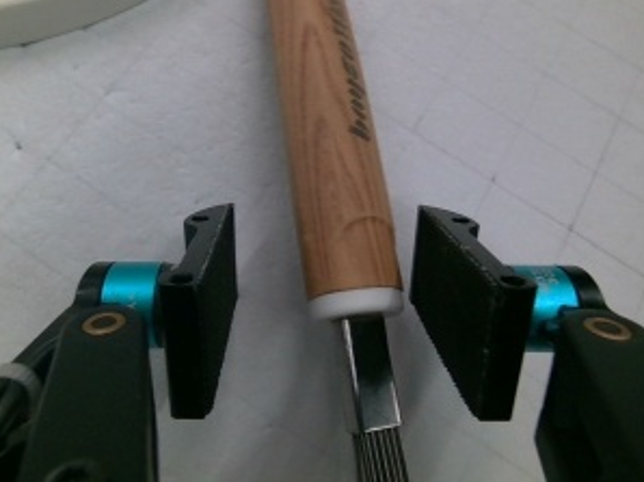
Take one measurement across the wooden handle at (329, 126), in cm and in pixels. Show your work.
Physical size: about 1.9 cm
Edges: (286, 133), (371, 120)
Apparent size = sqrt((371 - 286)^2 + (133 - 120)^2) = 86 px
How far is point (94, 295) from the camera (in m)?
0.071
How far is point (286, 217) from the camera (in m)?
0.114
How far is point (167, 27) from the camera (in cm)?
12.5
